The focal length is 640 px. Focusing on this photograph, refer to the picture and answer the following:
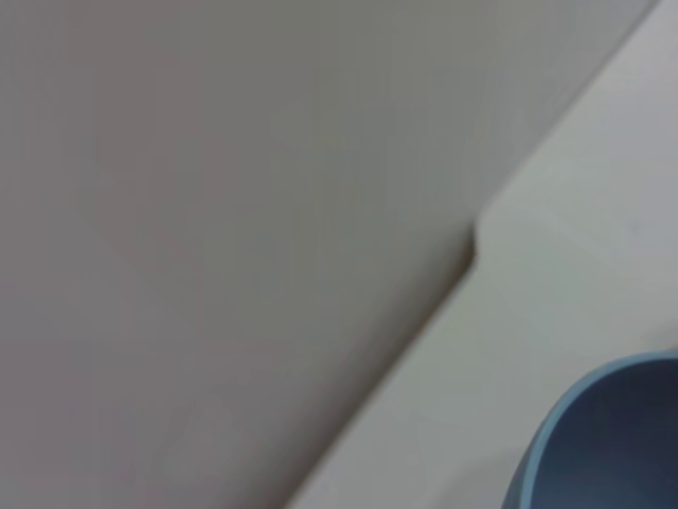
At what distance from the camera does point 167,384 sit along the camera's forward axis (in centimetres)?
30.5

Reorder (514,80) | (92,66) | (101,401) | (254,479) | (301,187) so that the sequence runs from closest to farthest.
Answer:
(92,66), (101,401), (301,187), (254,479), (514,80)

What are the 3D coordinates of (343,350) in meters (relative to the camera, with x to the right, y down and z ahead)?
(0.008, 0.059, 0.409)

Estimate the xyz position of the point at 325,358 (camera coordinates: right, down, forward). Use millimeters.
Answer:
(-4, 63, 397)

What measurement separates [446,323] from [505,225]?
9.6 cm

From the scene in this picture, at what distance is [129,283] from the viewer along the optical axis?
268 mm

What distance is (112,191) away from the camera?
247 mm

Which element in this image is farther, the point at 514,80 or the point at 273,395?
the point at 514,80

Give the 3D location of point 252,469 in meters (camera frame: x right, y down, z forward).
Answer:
(-0.046, 0.123, 0.377)

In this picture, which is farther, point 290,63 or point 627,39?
point 627,39

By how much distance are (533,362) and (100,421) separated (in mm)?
238

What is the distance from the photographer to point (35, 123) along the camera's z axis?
0.708ft

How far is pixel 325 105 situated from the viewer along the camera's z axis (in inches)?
12.51

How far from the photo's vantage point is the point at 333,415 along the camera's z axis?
0.42m

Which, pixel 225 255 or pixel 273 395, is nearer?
pixel 225 255

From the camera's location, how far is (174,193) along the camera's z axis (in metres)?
0.27

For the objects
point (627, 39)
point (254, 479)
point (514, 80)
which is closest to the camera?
point (254, 479)

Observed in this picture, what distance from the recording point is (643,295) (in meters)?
0.39

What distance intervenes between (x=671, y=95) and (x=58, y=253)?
1.572 feet

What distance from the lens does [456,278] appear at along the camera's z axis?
491 millimetres

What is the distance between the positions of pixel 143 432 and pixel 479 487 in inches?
6.70

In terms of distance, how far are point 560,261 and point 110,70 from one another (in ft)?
1.01

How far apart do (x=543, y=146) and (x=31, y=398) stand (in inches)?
16.13
